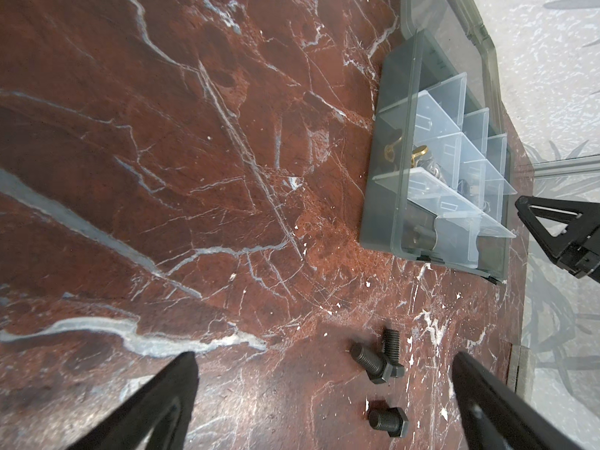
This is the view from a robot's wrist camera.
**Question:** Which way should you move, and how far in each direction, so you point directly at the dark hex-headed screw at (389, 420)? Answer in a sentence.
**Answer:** In the plane normal to the approach direction, the tool must move to align with the dark hex-headed screw at (389, 420) by 6.4 centimeters to the right and 18.9 centimeters down.

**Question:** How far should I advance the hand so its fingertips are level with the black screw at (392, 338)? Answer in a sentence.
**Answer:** Looking down the gripper's axis, the fingertips are behind the black screw at (392, 338) by 12.2 centimeters.

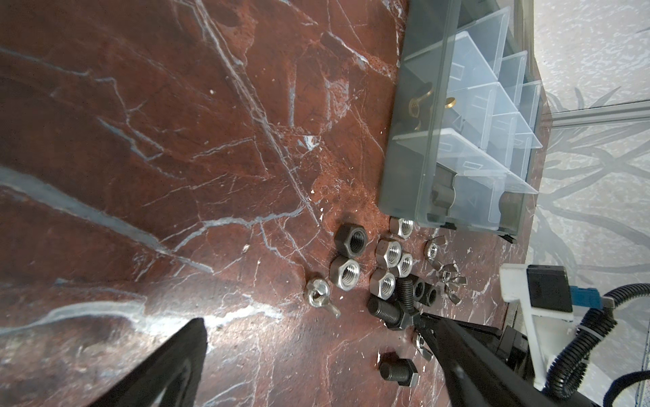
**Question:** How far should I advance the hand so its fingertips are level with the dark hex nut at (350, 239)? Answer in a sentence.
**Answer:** Looking down the gripper's axis, the fingertips are behind the dark hex nut at (350, 239) by 9.4 centimeters.

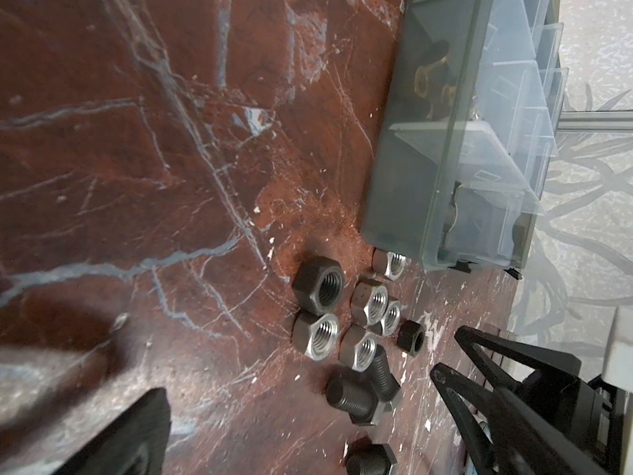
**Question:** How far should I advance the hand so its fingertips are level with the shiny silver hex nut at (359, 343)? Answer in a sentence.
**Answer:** Looking down the gripper's axis, the fingertips are behind the shiny silver hex nut at (359, 343) by 8.1 centimeters.

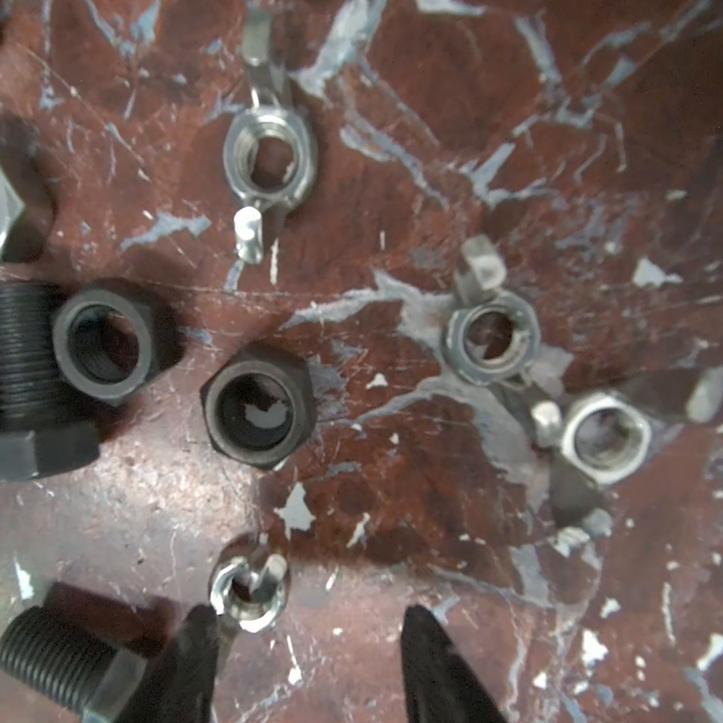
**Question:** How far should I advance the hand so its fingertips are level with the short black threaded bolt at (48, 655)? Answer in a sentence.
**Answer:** Looking down the gripper's axis, the fingertips are behind the short black threaded bolt at (48, 655) by 1.0 centimeters.

